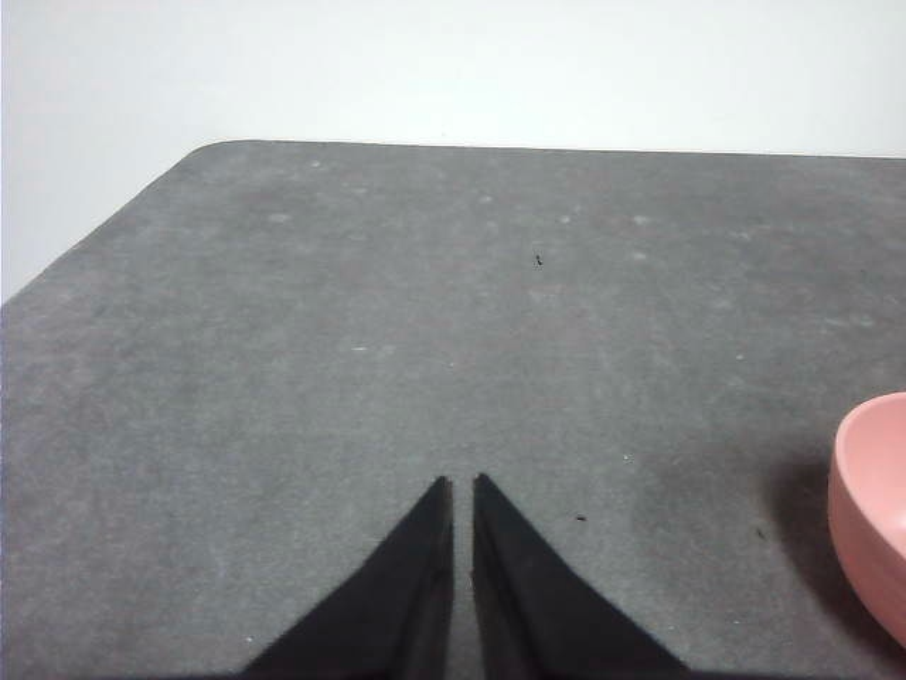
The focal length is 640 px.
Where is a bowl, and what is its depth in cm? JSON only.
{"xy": [875, 548], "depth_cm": 20.3}
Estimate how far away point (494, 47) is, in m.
0.647
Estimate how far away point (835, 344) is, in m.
0.392
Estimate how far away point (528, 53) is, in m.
0.650
